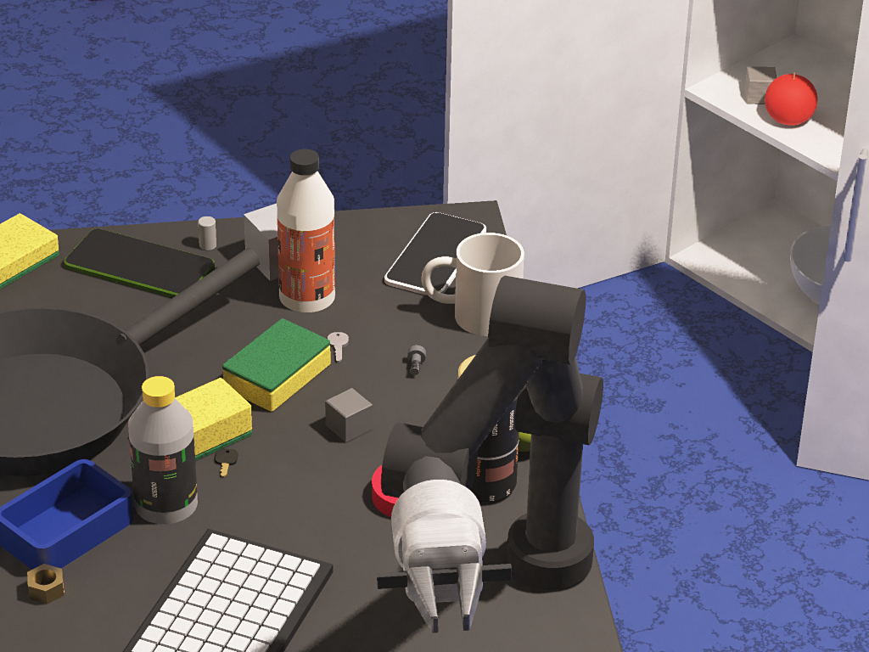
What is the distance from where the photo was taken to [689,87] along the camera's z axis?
3.576m

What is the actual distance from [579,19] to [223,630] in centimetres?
146.0

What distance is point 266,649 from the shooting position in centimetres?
217.0

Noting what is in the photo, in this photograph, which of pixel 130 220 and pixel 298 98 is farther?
pixel 298 98

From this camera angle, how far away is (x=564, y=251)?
3652mm

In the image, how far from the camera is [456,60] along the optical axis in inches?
131.51

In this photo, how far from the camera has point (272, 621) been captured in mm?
2199

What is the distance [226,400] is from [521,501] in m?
0.314

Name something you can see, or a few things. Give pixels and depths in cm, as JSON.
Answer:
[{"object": "sponge", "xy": [277, 364], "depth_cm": 247.0}, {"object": "bottle", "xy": [162, 455], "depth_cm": 227.1}]

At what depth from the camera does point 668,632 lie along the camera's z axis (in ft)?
10.260

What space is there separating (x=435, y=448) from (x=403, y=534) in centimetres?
11.2

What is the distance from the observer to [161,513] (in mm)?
2315

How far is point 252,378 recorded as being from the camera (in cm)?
245.2

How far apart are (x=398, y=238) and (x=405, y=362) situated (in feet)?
0.726

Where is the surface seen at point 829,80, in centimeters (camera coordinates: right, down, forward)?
(59.0, -36.7, 360.0)

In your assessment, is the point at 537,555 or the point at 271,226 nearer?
the point at 537,555

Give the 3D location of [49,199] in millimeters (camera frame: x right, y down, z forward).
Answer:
(-619, -203, 3879)

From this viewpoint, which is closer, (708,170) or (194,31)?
(708,170)
